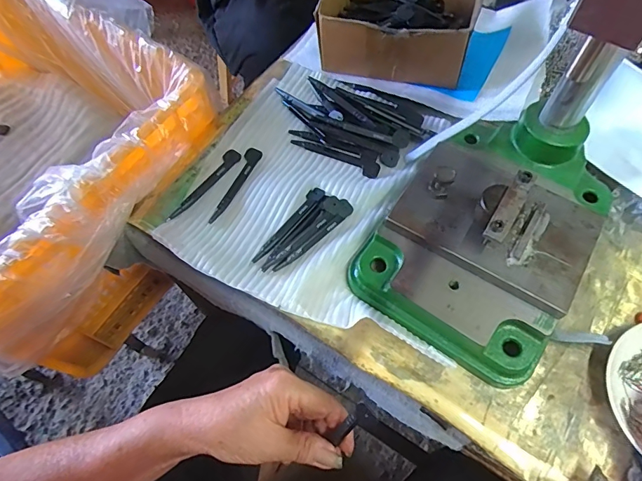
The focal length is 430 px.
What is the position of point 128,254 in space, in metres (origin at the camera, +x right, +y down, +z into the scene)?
(-0.189, 0.014, 0.417)

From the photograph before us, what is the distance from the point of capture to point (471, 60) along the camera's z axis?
1.575 ft

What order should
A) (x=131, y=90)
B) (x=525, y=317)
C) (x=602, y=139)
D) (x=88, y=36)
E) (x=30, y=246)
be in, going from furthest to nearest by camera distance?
(x=131, y=90) → (x=88, y=36) → (x=602, y=139) → (x=30, y=246) → (x=525, y=317)

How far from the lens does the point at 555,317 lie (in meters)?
0.32

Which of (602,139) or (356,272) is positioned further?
(602,139)

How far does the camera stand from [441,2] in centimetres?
49.0

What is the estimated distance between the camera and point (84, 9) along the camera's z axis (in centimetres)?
47.5

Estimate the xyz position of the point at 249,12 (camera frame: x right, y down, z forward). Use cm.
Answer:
(-10.9, -34.5, 64.5)

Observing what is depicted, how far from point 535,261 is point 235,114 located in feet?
1.10

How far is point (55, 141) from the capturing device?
0.61 meters

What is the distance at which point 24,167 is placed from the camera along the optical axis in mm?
579

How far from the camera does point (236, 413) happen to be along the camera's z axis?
0.29 m

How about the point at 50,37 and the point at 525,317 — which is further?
the point at 50,37

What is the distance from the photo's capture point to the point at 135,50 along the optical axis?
1.527 ft

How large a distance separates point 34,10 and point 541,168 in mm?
590

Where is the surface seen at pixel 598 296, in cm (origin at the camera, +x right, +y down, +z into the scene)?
(23.9, 4.9, 36.8)

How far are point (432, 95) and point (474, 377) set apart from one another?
0.958 feet

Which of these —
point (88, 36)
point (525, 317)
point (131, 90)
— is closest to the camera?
point (525, 317)

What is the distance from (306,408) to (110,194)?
0.28 metres

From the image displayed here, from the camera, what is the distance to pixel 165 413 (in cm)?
30.3

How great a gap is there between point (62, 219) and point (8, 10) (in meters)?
0.36

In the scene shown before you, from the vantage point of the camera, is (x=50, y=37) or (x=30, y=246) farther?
(x=50, y=37)

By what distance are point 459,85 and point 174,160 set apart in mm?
322
